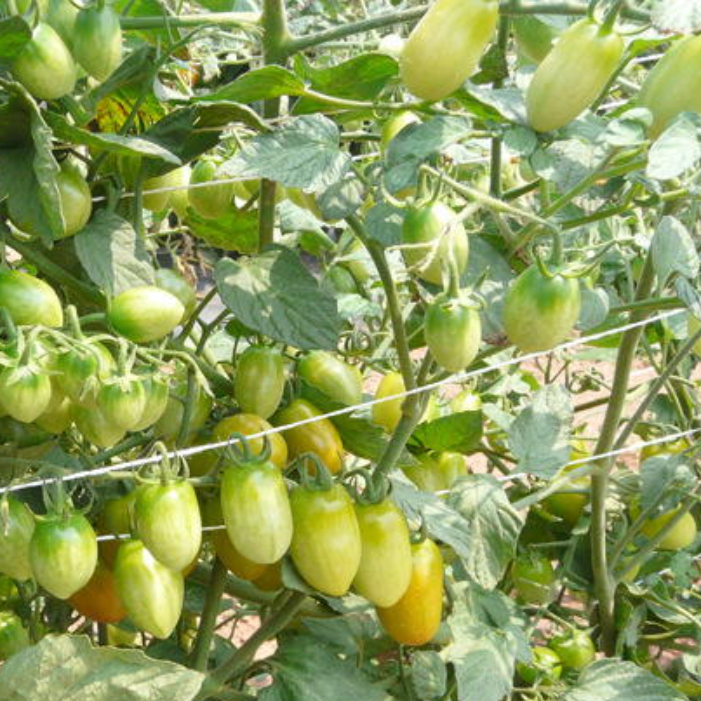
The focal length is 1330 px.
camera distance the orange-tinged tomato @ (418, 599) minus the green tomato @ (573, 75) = 127 mm
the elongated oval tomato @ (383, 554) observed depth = 608 mm
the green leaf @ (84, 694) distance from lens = 620 mm
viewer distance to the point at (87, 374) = 533 mm
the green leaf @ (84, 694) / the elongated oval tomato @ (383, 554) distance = 153 mm
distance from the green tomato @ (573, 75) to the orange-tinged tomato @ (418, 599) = 256 mm
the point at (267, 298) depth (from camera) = 608 mm
